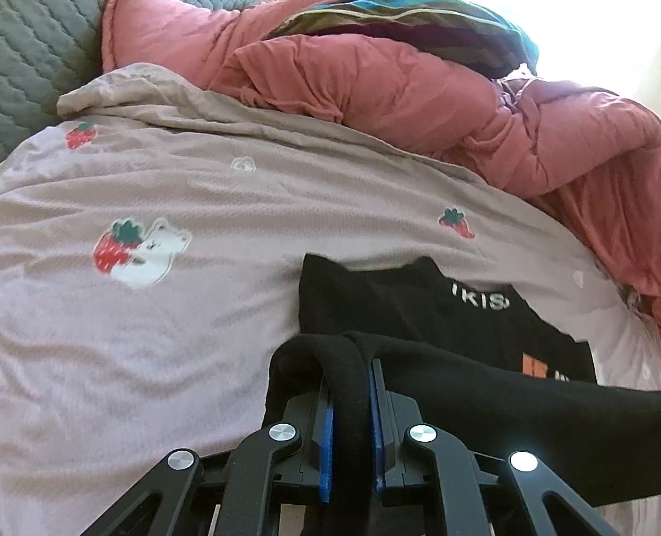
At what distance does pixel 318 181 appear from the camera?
43.5 centimetres

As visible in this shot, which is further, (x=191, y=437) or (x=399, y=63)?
(x=399, y=63)

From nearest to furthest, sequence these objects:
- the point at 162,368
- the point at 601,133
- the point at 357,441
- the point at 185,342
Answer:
the point at 357,441 → the point at 162,368 → the point at 185,342 → the point at 601,133

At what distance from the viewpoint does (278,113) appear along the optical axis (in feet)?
1.546

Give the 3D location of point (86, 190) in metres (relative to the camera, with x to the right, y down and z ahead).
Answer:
(-0.277, -0.093, 0.287)

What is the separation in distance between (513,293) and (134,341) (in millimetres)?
426

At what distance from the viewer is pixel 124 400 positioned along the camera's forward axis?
7.14 inches

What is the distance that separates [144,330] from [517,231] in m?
0.570

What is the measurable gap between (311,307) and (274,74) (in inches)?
14.88

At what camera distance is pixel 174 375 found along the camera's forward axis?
0.688 ft

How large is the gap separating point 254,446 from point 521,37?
740 mm

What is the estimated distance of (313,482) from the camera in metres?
0.060

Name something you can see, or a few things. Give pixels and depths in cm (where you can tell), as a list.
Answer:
- black T-shirt (536, 421)
- bed (85, 325): 20.7 cm

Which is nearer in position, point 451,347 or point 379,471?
point 379,471

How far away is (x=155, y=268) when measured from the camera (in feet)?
0.881

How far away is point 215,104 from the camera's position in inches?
18.25

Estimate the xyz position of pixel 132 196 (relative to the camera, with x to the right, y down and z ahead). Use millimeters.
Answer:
(-218, -82, 307)

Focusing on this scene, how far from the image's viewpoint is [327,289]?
27.9 cm
